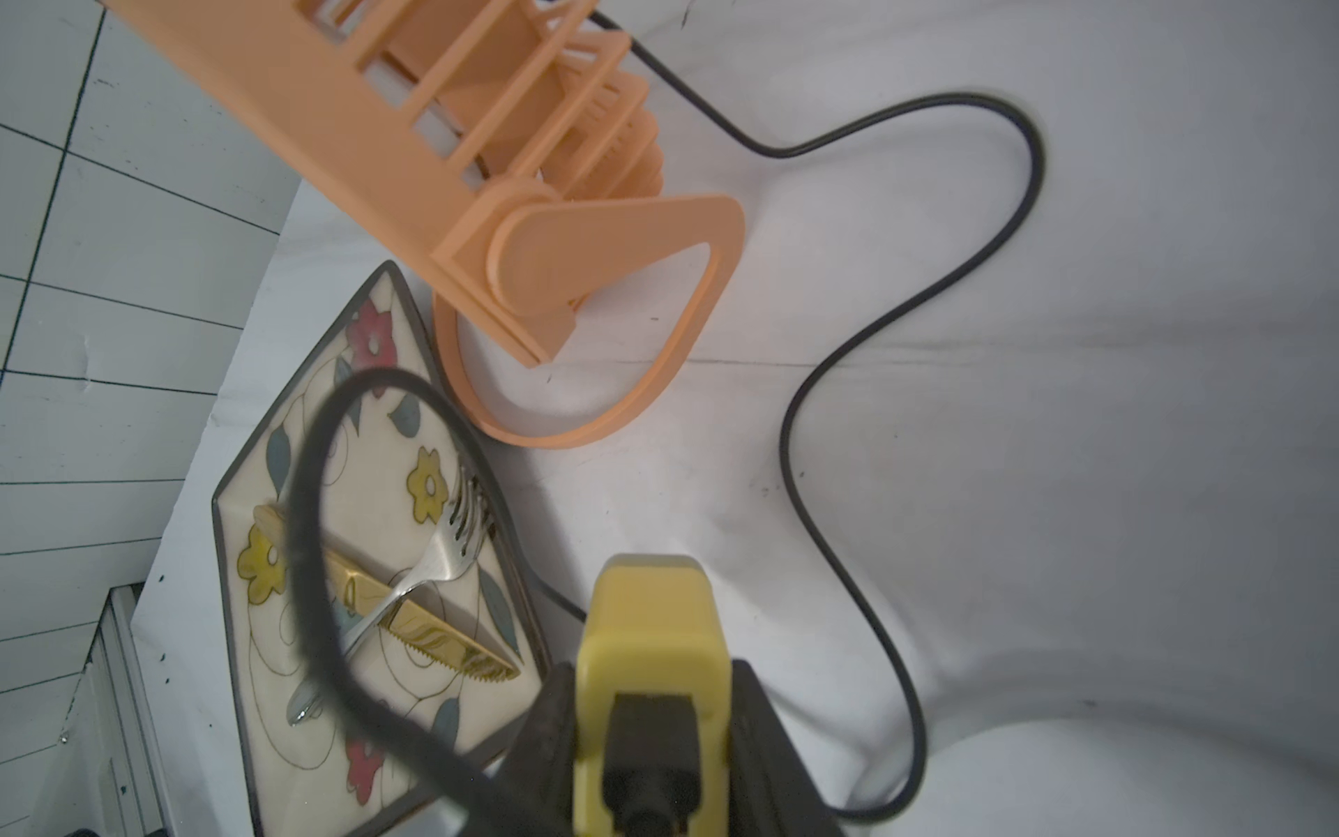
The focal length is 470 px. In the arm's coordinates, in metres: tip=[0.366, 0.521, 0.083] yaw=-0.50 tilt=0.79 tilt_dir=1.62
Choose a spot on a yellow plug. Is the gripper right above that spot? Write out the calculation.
Yellow plug: pixel (653, 639)
Going straight down, the gripper lands at: (748, 627)
Error right in the picture ≈ 0.010 m (measured parallel to the ground, though from here the point appears left of the landing spot)
Error up in the picture ≈ 0.015 m (measured parallel to the ground, though from here the point appears below the landing spot)
Picture right, in the arm's axes = (cos(yaw), sin(yaw)) = (cos(-0.50), sin(-0.50)) = (0.878, -0.479)
Picture up, in the arm's axes = (-sin(yaw), cos(yaw)) = (0.479, 0.878)
Move = error right × picture right + error up × picture up = 0.010 × (0.878, -0.479) + 0.015 × (0.479, 0.878) = (0.016, 0.008) m
Goal = tip + move = (0.366, 0.521) + (0.016, 0.008) = (0.382, 0.529) m
Length of the move = √(0.016² + 0.008²) = 0.018 m
Lined up (within 0.02 m)? 0.018 < 0.02, so yes
